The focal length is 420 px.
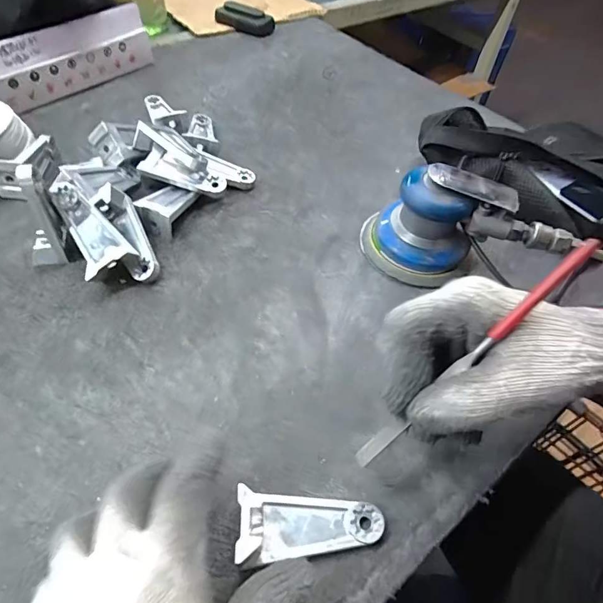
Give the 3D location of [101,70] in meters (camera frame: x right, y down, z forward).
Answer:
(-0.290, -0.336, 0.608)

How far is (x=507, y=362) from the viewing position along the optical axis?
21.9 centimetres

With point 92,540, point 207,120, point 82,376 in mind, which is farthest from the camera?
point 207,120

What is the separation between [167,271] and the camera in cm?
41.1

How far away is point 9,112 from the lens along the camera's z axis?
0.468 metres

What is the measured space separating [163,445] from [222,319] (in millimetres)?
120

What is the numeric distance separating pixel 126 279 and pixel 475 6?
151.9cm

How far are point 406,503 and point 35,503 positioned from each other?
0.252 meters

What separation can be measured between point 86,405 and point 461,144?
466 mm

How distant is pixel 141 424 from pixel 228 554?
11.3 centimetres

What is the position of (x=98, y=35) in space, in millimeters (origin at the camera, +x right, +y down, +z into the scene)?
(-284, -372, 585)

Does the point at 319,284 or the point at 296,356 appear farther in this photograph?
the point at 319,284

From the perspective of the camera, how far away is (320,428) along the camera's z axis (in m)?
0.322

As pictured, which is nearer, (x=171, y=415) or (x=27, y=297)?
(x=171, y=415)

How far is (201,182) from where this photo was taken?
0.460 metres

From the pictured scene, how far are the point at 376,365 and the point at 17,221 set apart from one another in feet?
1.306

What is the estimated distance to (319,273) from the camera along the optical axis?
423 millimetres

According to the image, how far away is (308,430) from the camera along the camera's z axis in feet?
1.051

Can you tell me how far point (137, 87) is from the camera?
24.72 inches

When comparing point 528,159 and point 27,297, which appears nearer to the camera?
point 27,297

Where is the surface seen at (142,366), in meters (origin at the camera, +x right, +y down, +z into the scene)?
(-0.131, 0.054, 0.345)

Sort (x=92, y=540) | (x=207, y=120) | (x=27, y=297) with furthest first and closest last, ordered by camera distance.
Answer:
(x=207, y=120)
(x=27, y=297)
(x=92, y=540)

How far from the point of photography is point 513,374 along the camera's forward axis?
21.4 centimetres
